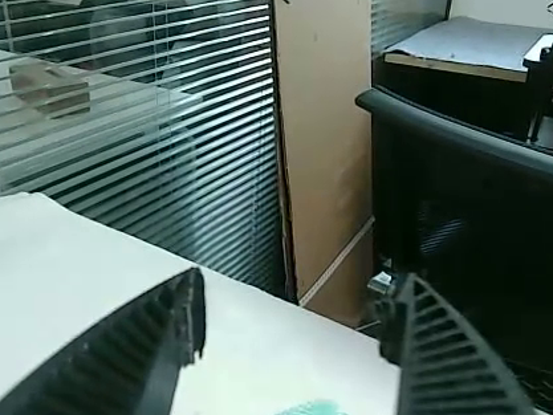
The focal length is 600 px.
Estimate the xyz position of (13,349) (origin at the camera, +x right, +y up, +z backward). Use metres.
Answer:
(-0.231, -0.125, -0.518)

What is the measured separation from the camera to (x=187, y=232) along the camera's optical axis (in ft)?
3.500

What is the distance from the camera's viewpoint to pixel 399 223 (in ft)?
2.136

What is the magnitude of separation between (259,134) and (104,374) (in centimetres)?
107.7

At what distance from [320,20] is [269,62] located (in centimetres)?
12.2

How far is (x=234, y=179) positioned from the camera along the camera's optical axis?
113.3 centimetres

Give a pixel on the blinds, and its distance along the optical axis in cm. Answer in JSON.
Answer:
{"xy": [68, 69], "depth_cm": 77.2}

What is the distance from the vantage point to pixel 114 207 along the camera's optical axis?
908mm

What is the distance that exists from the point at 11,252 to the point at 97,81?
0.939 ft

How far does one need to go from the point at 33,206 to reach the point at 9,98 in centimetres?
13.6

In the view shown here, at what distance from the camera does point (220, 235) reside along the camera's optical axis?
3.768ft

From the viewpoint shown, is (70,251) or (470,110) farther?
(470,110)

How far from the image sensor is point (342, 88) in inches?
49.10

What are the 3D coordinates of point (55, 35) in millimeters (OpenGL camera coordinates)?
(-282, 220, -742)

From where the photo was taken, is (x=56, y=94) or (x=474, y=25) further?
(x=474, y=25)

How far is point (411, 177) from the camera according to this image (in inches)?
22.75

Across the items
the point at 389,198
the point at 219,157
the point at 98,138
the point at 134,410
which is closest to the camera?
the point at 134,410

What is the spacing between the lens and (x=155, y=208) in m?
0.983
